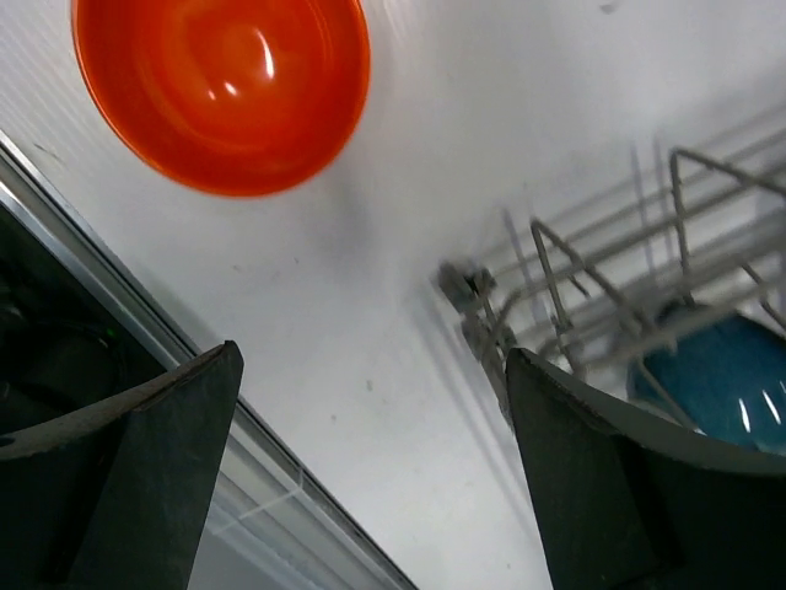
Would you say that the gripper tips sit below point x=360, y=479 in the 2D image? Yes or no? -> no
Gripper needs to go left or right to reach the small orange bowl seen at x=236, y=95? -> left
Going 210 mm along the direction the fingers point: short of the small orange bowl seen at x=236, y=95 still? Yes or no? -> no
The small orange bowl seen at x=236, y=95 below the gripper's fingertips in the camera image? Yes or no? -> no
